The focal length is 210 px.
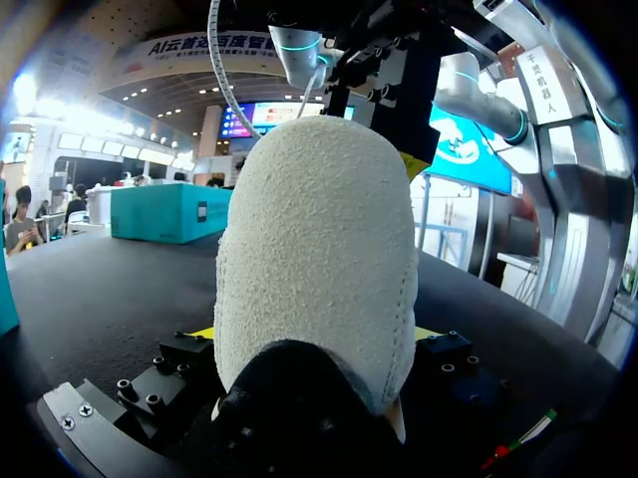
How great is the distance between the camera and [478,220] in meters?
1.598

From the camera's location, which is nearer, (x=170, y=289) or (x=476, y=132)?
(x=170, y=289)

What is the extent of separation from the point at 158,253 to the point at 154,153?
7.101 metres

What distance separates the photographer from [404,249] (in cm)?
5.7

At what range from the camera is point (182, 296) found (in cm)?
19.6

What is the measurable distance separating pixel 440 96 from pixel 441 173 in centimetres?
121.6

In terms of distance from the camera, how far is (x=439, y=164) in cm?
132.7

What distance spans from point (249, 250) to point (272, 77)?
7.648 metres

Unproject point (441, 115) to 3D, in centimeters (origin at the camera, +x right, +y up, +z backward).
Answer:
(100.7, 105.1, -126.5)

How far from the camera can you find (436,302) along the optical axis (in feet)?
0.789

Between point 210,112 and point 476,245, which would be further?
point 210,112

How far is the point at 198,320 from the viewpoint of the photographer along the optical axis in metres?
0.160

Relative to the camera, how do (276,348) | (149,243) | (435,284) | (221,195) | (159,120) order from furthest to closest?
(159,120)
(221,195)
(149,243)
(435,284)
(276,348)

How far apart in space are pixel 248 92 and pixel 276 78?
110.5cm

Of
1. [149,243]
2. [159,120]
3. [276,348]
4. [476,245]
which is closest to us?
[276,348]

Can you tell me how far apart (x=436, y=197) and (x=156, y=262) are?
12.980ft

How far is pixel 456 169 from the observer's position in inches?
51.45

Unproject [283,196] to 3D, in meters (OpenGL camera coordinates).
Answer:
(-0.009, 0.012, -0.054)

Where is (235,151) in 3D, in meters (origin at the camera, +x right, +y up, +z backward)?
(-2.753, 3.096, -6.254)

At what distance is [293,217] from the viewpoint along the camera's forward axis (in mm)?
53

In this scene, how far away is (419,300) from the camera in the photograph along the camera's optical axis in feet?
0.809

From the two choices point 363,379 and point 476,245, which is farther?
point 476,245

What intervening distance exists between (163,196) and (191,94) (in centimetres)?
777.2
